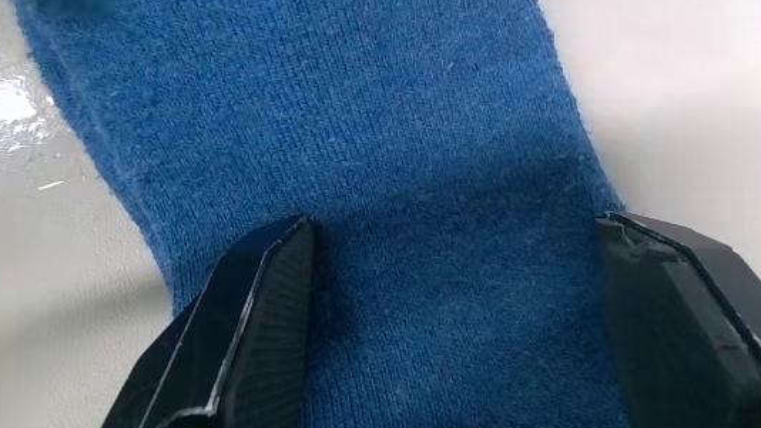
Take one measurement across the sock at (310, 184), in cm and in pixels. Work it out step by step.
Actual size ~ 7.9 cm
Edge pixels: (152, 251), (564, 79)
Size in pixels = sqrt((564 - 152)**2 + (251 - 79)**2) = 446 px
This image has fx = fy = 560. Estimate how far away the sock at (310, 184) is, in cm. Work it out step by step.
Depth = focal length * actual size / size in pixels = 560 * 7.9 / 446 = 9.9 cm
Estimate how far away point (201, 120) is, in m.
0.094
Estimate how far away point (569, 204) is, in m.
0.099
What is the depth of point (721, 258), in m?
0.073
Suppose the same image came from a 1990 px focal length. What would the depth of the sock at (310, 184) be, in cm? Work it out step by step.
Depth = focal length * actual size / size in pixels = 1990 * 7.9 / 446 = 35.2 cm
